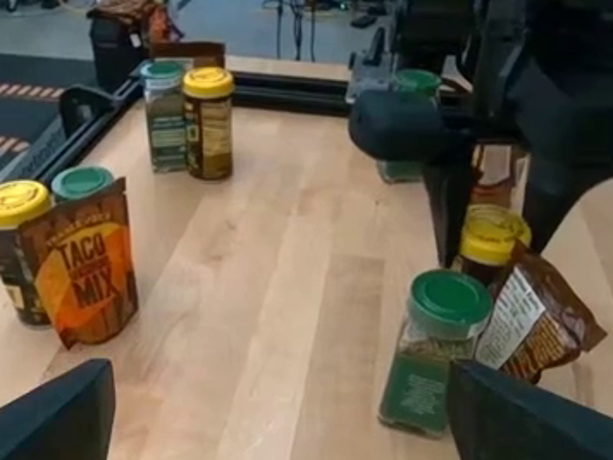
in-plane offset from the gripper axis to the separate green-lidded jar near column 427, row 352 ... right by 10.2 cm and down by 8.2 cm
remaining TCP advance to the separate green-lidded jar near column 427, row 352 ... 18.8 cm
